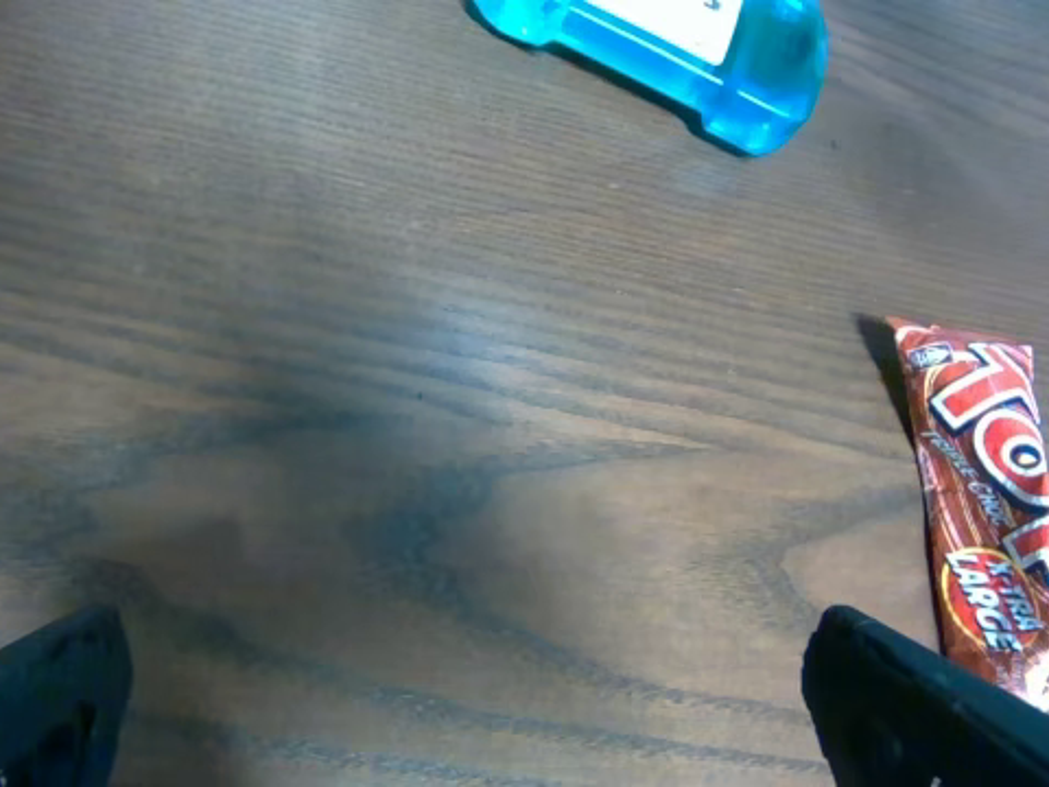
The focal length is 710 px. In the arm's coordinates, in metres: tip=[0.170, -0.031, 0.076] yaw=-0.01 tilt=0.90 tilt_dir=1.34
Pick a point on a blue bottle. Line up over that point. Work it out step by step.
Blue bottle: at (726, 55)
Spot straight below the gripper: (359, 673)
Error right in the image ≈ 0.111 m
Error up in the image ≈ 0.205 m
Image right, in the arm's axes = (cos(yaw), sin(yaw)) = (cos(-0.01), sin(-0.01)) = (1.000, -0.010)
Image up, in the arm's axes = (-sin(yaw), cos(yaw)) = (0.010, 1.000)
Move = error right × image right + error up × image up = 0.111 × (1.000, -0.010) + 0.205 × (0.010, 1.000) = (0.113, 0.204) m
Target = tip + move = (0.170, -0.031) + (0.113, 0.204) = (0.283, 0.173) m
Distance to move = √(0.113² + 0.204²) = 0.233 m
Lined up already (within 0.02 m)? 0.233 ≥ 0.02, so no
